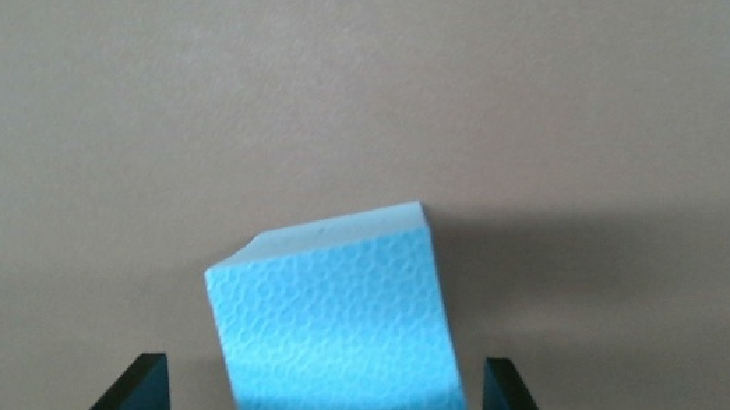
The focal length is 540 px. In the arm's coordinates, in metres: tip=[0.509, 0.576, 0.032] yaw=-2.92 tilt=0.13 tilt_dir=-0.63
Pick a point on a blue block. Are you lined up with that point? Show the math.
Blue block: at (337, 359)
Going straight down, the gripper lands at: (330, 368)
Error right in the picture ≈ 0.006 m
Error up in the picture ≈ 0.013 m
Picture right, in the arm's axes = (cos(yaw), sin(yaw)) = (cos(-2.92), sin(-2.92)) = (-0.976, -0.220)
Picture up, in the arm's axes = (-sin(yaw), cos(yaw)) = (0.220, -0.976)
Move = error right × picture right + error up × picture up = 0.006 × (-0.976, -0.220) + 0.013 × (0.220, -0.976) = (-0.003, -0.014) m
New position = tip + move = (0.509, 0.576) + (-0.003, -0.014) = (0.506, 0.562) m
Length of the move = √((-0.003)² + (-0.014)²) = 0.014 m
Lined up (within 0.02 m)? 0.014 < 0.02, so yes
